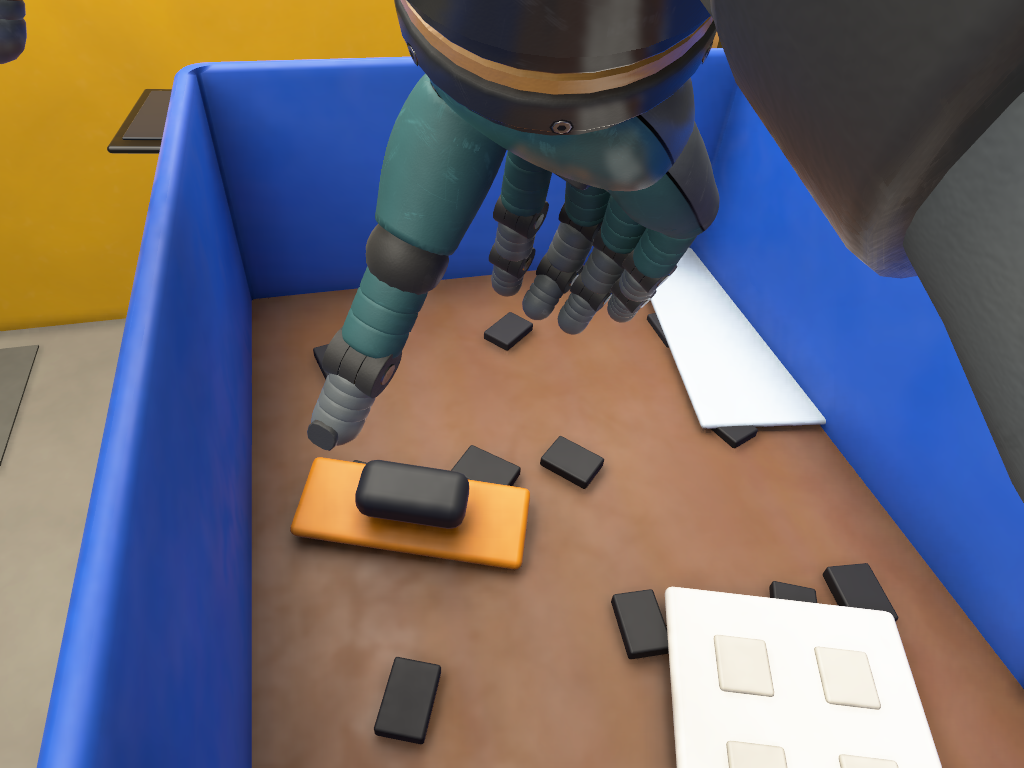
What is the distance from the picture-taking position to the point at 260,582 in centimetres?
37.0

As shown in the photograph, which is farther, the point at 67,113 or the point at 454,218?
the point at 67,113

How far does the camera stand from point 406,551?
14.98 inches

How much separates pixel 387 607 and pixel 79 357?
153.6cm

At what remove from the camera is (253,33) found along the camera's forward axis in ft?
4.382

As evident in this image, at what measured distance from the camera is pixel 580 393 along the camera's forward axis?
0.489 m

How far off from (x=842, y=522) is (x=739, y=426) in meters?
0.086

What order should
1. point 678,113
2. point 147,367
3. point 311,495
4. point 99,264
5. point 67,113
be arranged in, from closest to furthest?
point 678,113 → point 147,367 → point 311,495 → point 67,113 → point 99,264

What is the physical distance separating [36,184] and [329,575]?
1.460 meters

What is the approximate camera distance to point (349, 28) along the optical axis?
54.05 inches

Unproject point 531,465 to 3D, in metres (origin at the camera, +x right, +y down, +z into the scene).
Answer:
(0.012, 0.052, 0.439)

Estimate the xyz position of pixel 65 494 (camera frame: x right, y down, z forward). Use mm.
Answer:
(-847, 210, 1314)

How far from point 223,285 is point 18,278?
147.9 cm

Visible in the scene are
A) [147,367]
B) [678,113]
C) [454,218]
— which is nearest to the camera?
[678,113]

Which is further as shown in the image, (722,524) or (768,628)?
(722,524)

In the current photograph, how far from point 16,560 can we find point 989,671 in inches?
55.52

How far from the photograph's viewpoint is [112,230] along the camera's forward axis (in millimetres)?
1529

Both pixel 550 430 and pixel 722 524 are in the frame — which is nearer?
pixel 722 524

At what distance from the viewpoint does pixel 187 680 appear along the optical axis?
228mm

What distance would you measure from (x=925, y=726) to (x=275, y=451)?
377 millimetres

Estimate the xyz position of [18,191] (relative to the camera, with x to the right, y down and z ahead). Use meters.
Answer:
(-1.013, -0.395, 1.423)

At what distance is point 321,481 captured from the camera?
398 mm

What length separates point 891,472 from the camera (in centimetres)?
42.2
